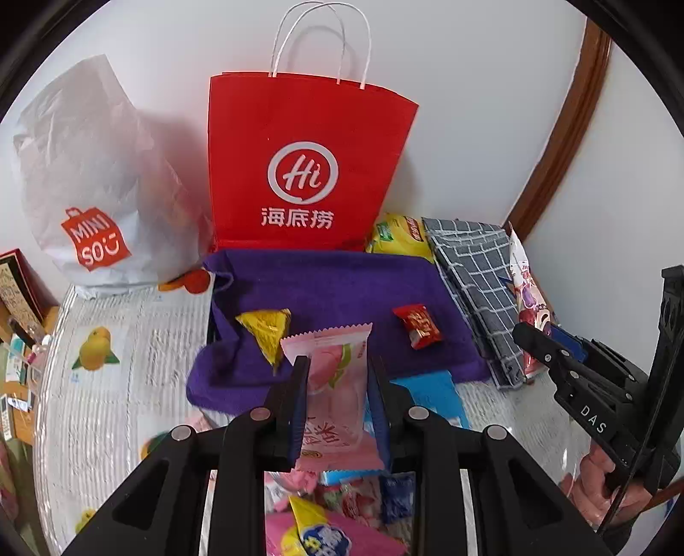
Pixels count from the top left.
Any idea how far pixel (474, 322) is from pixel (171, 233)?
A: 17.7 inches B: 38.0 inches C: 81.4 inches
A

Any idea how far pixel (161, 285) is from pixel (124, 294)?
A: 2.6 inches B: 1.4 inches
A

Any idea how far pixel (271, 370) is from pixel (452, 146)?
A: 39.7 inches B: 19.0 inches
B

Tell me the distance from the camera to pixel (171, 233).
A: 7.0 inches B: 10.9 inches C: 4.4 inches D: 2.8 inches
B

Give the depth of pixel (271, 370) relative to the camera.
A: 2.0 inches B: 6.2 inches C: 3.5 inches D: 10.9 inches
D

Which is closer to the camera if you compare pixel (452, 146) and pixel (161, 285)?
A: pixel (452, 146) B: pixel (161, 285)
B

depth from camera for pixel (474, 322)
A: 14.5 inches B: 6.9 inches
A

Ranking pixel (124, 294) and pixel (276, 419) by distance from the camera, which comes out farther?
A: pixel (124, 294) B: pixel (276, 419)
A

